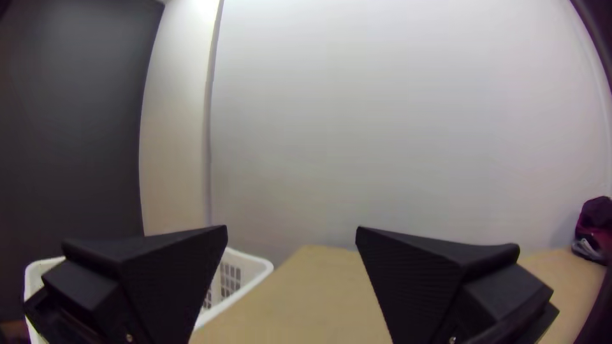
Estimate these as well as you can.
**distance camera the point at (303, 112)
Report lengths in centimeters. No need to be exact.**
Roughly 64 centimeters from the viewpoint.

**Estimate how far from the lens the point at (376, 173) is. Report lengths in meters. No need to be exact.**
That's 0.57 meters.

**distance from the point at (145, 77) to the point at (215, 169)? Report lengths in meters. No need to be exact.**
I get 0.76 meters.

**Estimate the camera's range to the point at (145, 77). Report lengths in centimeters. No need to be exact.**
94 centimeters from the camera.

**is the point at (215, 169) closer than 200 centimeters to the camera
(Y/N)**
Y.

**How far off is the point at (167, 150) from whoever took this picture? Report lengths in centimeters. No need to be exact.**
About 87 centimeters.

